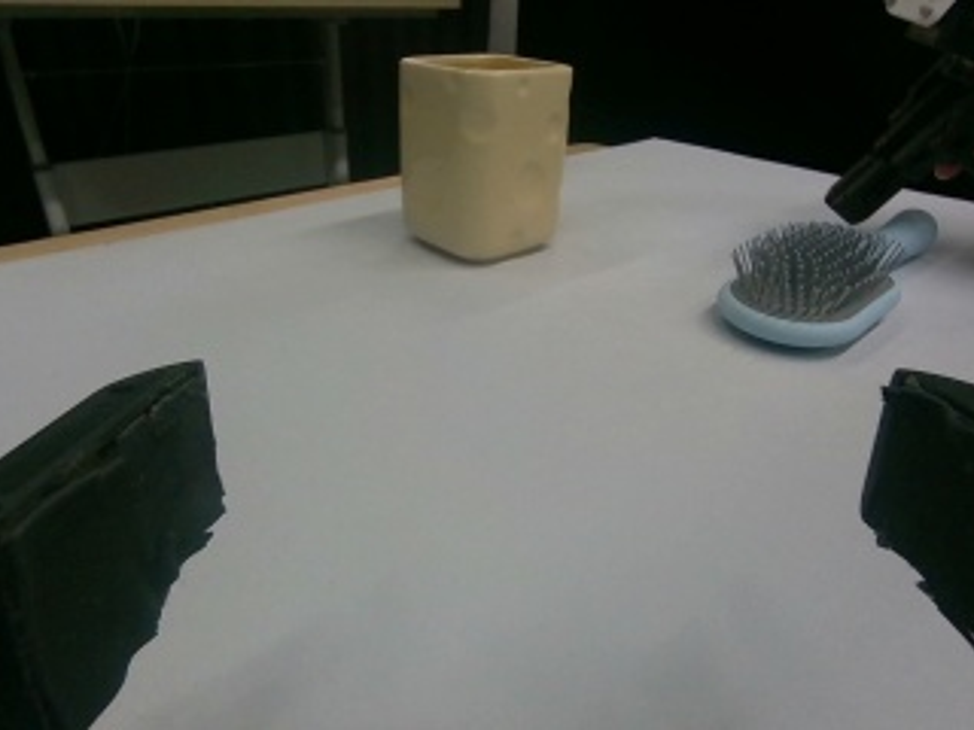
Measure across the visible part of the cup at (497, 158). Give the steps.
Real size ≈ 9.7 cm
Endpoints: (403, 158), (561, 158)
Size in pixels = 561 − 403 = 158 px
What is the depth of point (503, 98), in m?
0.361
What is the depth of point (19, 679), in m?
0.059
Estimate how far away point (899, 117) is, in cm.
41.6
